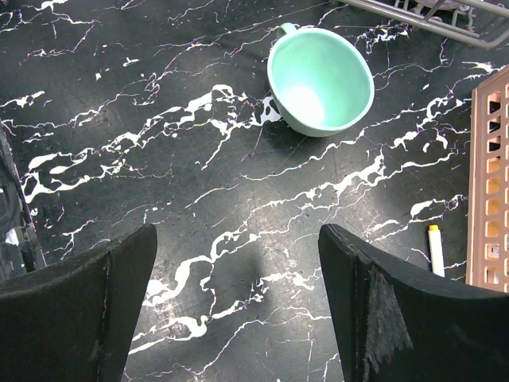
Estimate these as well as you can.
**Question:** To get to the mint-green cup at (320, 79), must the white marker at (433, 234) move right or left in the picture?
(A) right
(B) left
**Answer:** (B) left

**Question:** To get the mint-green cup at (320, 79) to the white marker at (433, 234), which way does it have to go in the frame: down or up?
(A) up
(B) down
**Answer:** (B) down

